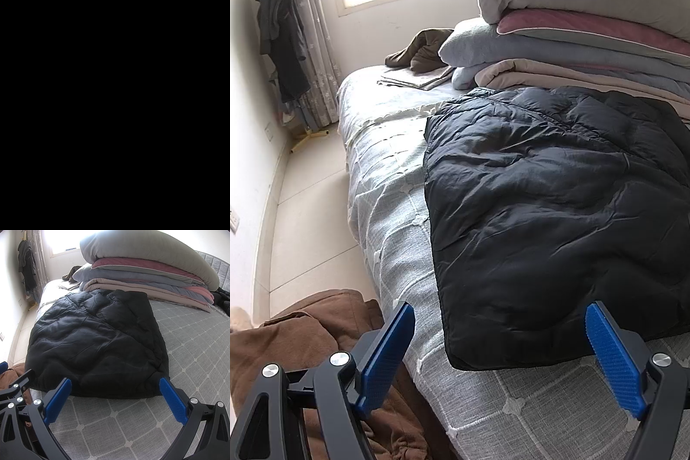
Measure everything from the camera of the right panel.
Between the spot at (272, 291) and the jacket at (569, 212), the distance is 1.134 meters.
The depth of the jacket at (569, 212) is 0.159 meters.
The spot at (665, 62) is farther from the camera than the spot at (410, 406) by 0.175 meters.
